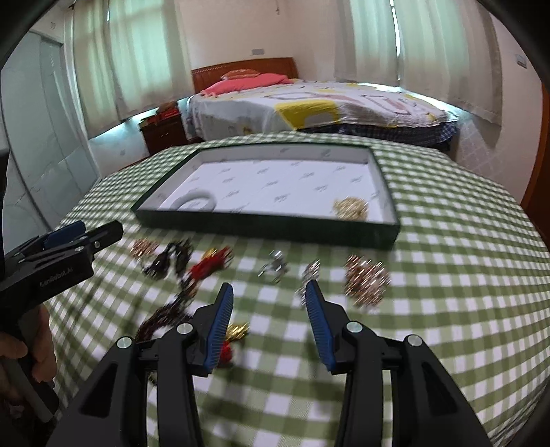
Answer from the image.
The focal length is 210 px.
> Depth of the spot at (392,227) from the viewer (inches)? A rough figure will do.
I'd say 7 inches.
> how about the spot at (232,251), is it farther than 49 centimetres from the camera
no
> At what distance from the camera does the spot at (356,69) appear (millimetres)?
Its depth is about 1342 millimetres.
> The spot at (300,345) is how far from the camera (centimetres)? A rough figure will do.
Roughly 14 centimetres.
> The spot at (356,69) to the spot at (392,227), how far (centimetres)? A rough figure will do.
Straight line: 205 centimetres.
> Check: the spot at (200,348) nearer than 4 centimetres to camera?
no
